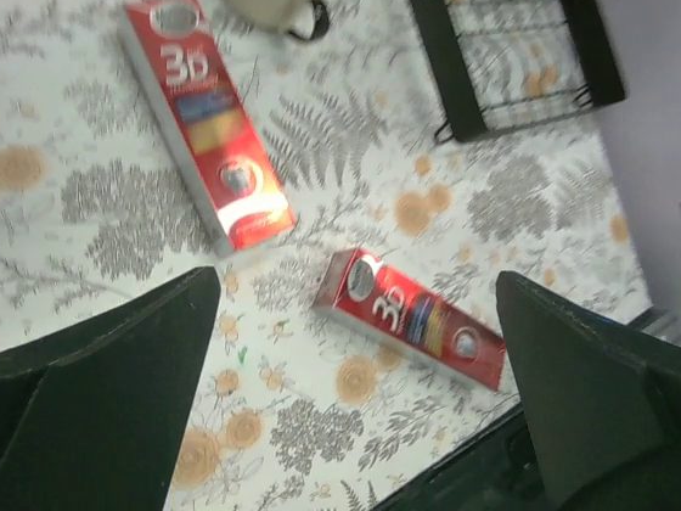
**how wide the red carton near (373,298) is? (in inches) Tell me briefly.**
The width across the red carton near (373,298) works out to 2.3 inches.

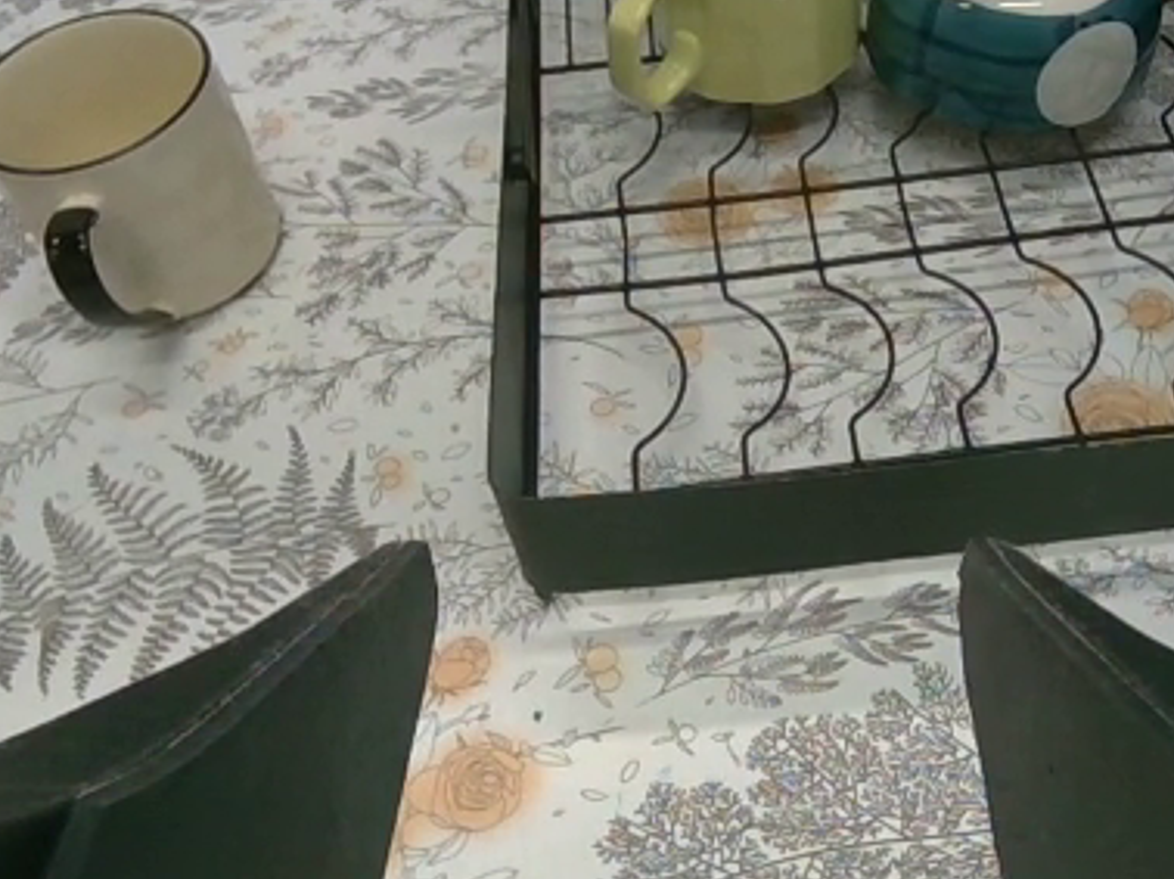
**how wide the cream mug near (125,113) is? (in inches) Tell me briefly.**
The width across the cream mug near (125,113) works out to 3.3 inches.

